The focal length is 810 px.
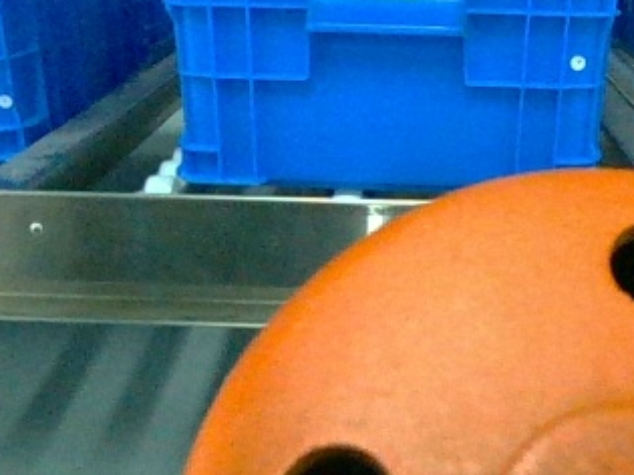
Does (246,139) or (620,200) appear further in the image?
(246,139)

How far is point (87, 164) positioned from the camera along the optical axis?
26.75 inches

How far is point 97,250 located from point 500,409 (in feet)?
1.75

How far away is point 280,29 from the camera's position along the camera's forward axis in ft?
1.79

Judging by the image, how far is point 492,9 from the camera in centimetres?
52.5

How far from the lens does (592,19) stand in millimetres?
521

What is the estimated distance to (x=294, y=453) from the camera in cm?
7.1

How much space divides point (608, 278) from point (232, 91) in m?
0.52

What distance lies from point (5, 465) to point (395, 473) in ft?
3.07

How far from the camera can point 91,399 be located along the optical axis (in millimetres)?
989

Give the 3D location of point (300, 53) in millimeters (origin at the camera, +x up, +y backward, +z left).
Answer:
(125, -551, 10)

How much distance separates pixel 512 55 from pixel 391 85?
0.09 metres

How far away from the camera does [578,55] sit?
0.54m

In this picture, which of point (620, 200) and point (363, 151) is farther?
point (363, 151)

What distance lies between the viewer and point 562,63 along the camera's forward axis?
53.8 centimetres

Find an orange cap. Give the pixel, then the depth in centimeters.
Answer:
(594, 461), 6.5 centimeters

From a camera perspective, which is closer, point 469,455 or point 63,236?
point 469,455

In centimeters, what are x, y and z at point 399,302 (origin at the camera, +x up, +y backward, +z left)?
(-0.6, -7.6, -0.8)
